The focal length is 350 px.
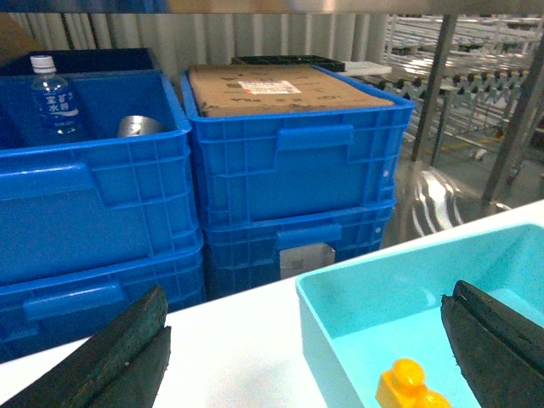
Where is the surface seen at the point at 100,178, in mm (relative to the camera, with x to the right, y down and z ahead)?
(-190, -37, 363)

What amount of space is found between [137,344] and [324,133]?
40.5 cm

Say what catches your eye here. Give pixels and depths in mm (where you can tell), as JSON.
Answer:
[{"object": "water bottle", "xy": [56, 98]}, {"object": "yellow block", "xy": [412, 388], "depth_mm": 281}]

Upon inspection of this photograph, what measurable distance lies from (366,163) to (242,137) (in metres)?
0.196

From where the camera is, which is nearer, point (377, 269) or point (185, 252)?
point (377, 269)

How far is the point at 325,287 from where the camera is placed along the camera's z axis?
34.9 cm

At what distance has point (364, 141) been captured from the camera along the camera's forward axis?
19.47 inches

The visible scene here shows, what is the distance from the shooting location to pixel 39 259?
0.389 m

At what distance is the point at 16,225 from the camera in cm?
36.0

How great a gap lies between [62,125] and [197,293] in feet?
1.298

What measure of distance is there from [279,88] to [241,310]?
0.399 m

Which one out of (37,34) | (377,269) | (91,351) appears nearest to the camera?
(91,351)

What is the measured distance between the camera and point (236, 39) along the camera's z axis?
6.083ft

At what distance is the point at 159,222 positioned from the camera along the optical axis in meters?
0.417

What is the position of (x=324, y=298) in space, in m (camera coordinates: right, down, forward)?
(0.045, 0.089, 0.355)

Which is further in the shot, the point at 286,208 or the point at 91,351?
the point at 286,208

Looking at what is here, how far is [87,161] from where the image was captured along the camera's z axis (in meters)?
0.348

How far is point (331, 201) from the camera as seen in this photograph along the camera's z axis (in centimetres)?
53.5
